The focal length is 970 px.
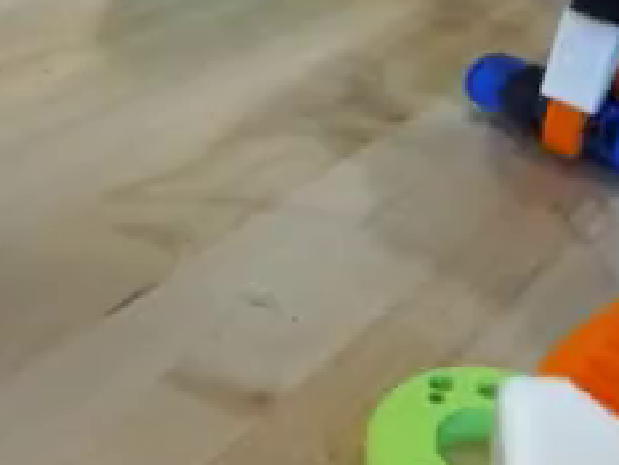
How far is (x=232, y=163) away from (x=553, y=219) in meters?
0.18

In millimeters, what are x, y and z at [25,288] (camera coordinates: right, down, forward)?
(-125, 25, 456)

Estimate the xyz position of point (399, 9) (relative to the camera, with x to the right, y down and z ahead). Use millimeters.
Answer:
(72, -175, 763)

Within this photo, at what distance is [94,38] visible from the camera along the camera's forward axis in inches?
26.90

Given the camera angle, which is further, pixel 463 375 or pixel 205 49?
pixel 205 49

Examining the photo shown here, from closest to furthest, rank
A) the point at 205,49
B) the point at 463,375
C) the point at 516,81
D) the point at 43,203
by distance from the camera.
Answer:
the point at 463,375 → the point at 43,203 → the point at 516,81 → the point at 205,49

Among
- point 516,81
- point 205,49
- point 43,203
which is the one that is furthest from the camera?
point 205,49

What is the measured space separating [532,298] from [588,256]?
0.05 meters

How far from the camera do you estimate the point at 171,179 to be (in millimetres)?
538

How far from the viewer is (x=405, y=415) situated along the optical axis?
36.8 centimetres

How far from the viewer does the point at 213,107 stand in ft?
2.00

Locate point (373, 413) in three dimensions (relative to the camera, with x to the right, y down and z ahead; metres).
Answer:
(0.025, 0.070, 0.371)

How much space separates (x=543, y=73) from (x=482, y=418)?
0.28 m

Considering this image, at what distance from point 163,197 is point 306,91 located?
15.2 cm

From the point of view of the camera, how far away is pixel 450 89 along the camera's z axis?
0.65m

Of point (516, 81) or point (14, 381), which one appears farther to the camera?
point (516, 81)

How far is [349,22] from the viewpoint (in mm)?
736

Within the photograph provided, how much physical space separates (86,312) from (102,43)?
11.23 inches

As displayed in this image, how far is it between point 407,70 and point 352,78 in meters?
0.04

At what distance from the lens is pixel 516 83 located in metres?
0.58

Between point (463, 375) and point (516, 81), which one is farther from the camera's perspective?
point (516, 81)

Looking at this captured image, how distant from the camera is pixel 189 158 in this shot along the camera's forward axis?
1.831 feet

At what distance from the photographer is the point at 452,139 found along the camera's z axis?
1.940 feet
